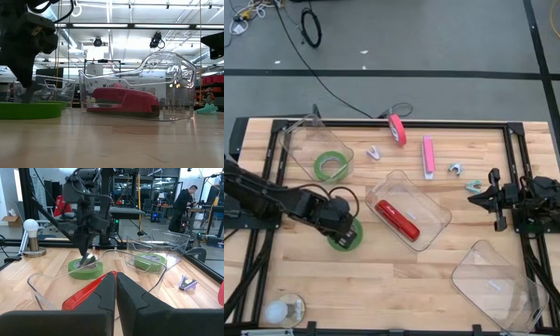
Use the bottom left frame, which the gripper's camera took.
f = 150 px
A string stretched from the person at [183, 205] to point [104, 291] would measure 4828 mm.
From the viewpoint of this photo, point [207, 282] is 500 mm away.
From where the picture was taken, the person at [183, 205] is about 4291 mm away.
From where the picture was taken, point [205, 186] is about 4866 mm away.
